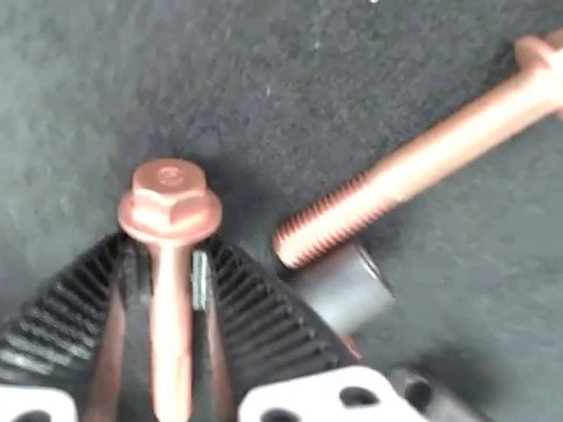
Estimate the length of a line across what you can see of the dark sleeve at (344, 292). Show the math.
True size ≈ 2.0 cm
Edge pixels: (321, 257), (364, 322)
Apparent size = √((364 − 321)² + (322 − 257)²) = 78 px
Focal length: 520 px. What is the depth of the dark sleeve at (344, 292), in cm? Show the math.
Depth = focal length × true size / apparent size = 520 × 2.0 / 78 = 13.3 cm
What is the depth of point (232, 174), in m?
0.14
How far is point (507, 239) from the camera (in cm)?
14.7
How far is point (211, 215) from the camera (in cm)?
11.5
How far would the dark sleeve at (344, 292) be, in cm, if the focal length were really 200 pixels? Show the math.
Depth = focal length × true size / apparent size = 200 × 2.0 / 78 = 5.1 cm
